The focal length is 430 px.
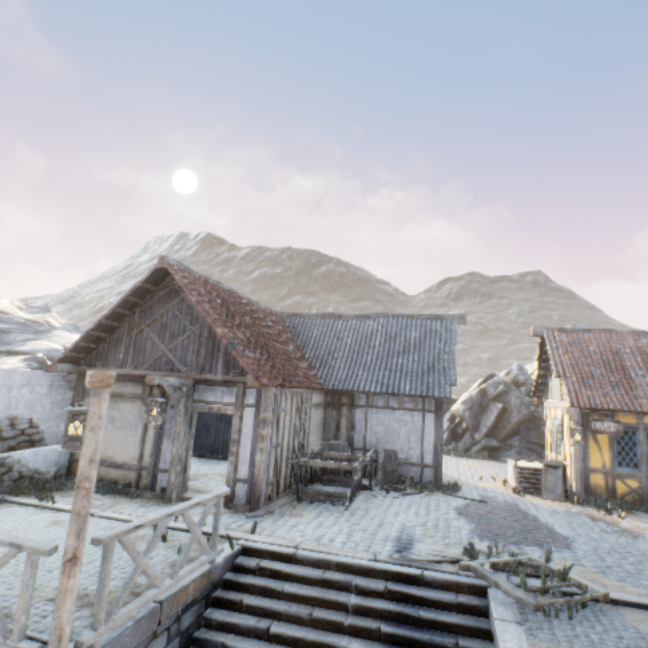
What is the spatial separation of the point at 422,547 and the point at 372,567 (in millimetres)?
1628

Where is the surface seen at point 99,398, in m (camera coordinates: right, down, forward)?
(-2.47, 0.82, 4.87)

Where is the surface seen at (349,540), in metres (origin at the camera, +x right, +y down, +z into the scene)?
(0.53, 4.37, 8.80)

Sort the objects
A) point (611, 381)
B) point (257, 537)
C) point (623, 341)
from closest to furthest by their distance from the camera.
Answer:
1. point (257, 537)
2. point (611, 381)
3. point (623, 341)

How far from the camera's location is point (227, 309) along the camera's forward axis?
40.5ft

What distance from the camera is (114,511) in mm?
9859

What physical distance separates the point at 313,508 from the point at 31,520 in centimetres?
598

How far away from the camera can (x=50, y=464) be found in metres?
11.5

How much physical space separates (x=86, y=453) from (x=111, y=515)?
18.5 feet

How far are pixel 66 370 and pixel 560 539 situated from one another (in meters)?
12.9

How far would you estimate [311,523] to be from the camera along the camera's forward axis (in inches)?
385

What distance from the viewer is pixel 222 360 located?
430 inches

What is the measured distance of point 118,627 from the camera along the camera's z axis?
17.6 feet

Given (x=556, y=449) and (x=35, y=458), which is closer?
(x=35, y=458)

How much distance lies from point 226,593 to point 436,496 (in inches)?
297

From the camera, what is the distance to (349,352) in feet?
53.0

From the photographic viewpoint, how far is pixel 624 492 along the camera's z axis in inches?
514

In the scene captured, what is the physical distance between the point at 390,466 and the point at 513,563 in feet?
23.4

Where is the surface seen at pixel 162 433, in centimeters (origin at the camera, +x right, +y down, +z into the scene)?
(-415, 282, 1133)

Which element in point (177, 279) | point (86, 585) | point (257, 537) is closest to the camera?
point (86, 585)

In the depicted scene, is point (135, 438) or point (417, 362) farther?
point (417, 362)

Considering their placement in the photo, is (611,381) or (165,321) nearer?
(165,321)

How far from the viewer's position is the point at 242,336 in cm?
1147
